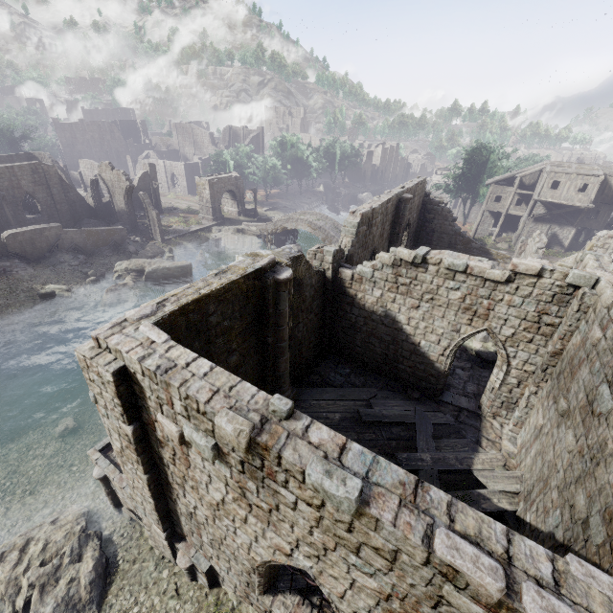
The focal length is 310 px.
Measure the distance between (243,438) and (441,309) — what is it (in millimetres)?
10251

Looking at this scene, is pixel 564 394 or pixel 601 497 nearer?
pixel 601 497

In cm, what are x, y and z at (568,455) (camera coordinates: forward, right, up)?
(788, 673, -383)

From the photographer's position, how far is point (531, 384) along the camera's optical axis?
37.6ft

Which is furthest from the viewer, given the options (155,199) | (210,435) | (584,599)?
(155,199)

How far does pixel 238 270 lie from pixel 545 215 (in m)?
40.1

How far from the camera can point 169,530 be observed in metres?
8.81

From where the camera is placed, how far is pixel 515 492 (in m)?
10.1

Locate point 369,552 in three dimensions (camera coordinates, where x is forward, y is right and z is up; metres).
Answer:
(3.90, 0.80, -3.12)

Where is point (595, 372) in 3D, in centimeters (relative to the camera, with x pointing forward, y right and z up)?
(782, 737, -167)

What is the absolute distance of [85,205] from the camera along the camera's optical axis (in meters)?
39.8

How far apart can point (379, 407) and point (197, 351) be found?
8.39m

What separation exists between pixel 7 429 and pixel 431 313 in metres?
22.0

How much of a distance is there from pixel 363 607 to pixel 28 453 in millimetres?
17842

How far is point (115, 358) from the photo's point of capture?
230 inches

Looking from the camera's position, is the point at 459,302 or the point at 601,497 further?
the point at 459,302

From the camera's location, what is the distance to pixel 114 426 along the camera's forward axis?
6.80m

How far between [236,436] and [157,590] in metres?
9.23

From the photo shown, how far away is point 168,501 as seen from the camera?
824cm

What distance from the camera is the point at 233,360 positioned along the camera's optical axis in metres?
9.32

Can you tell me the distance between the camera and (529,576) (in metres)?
3.11

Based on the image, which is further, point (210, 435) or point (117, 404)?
point (117, 404)

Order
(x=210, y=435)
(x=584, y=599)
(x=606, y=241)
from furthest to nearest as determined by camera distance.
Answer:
1. (x=606, y=241)
2. (x=210, y=435)
3. (x=584, y=599)
